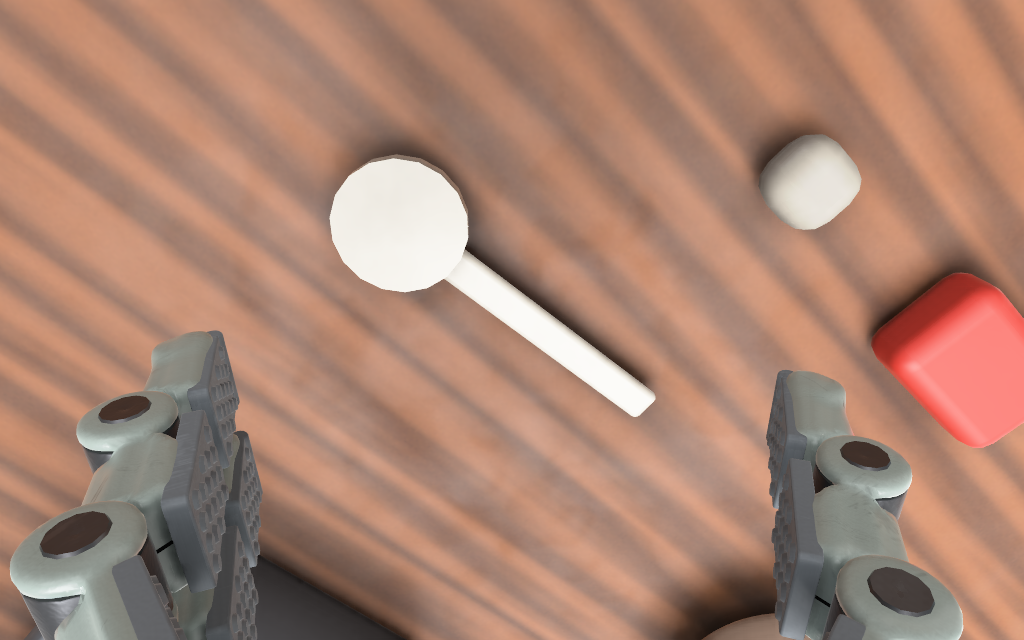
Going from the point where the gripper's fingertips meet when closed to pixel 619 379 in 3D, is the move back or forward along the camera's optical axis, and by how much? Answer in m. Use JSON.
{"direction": "forward", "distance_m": 0.097}

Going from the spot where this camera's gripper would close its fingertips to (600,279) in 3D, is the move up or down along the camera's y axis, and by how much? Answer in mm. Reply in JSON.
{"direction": "up", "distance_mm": 35}

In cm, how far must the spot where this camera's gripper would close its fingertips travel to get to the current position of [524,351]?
10.3

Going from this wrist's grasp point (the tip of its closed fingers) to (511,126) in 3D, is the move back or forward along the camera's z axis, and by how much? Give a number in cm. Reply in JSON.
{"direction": "forward", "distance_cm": 6.6}

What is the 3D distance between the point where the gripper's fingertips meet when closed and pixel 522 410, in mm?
115

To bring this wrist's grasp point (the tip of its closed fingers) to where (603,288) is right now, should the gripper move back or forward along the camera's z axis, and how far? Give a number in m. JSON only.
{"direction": "forward", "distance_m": 0.092}

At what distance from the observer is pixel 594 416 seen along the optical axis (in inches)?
10.24

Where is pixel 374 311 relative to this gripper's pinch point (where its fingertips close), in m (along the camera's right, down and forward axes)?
(-0.050, -0.024, 0.093)

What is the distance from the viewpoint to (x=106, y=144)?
0.209 m

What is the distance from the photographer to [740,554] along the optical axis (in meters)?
0.295

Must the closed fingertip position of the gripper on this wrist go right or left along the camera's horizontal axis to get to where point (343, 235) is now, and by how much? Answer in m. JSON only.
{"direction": "left", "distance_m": 0.055}

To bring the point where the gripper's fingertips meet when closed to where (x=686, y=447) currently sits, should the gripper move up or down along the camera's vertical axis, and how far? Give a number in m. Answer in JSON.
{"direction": "down", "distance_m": 0.033}

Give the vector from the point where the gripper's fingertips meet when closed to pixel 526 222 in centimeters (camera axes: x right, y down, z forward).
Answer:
(0.6, -5.5, 8.0)

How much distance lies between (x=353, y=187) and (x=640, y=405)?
133 millimetres

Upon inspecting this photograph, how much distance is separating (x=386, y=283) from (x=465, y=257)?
0.029 metres

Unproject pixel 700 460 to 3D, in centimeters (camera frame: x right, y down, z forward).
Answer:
(8.0, 6.0, 27.1)

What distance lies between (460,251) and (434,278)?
0.044 feet

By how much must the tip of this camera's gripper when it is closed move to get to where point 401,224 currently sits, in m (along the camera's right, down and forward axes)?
(-0.035, -0.052, 0.063)

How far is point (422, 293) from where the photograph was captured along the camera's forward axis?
0.235 metres

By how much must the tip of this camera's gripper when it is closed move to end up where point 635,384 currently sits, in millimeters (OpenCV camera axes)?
(48, 4, 99)
